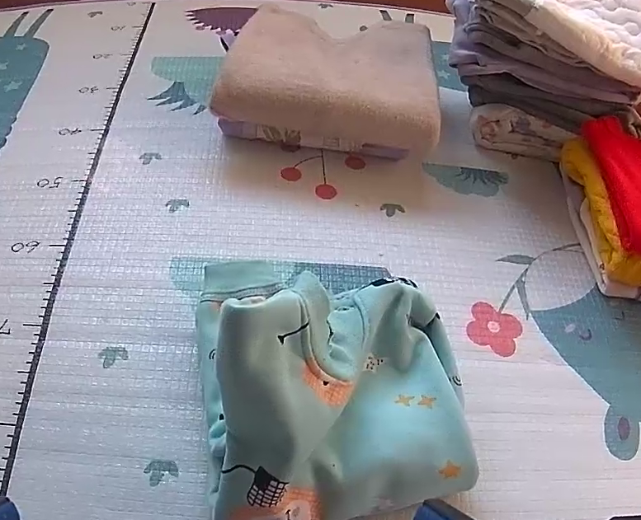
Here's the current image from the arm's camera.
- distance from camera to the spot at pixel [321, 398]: 369 mm
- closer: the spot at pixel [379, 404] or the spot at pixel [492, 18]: the spot at pixel [379, 404]
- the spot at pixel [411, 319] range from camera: 480 mm
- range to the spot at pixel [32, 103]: 752 mm
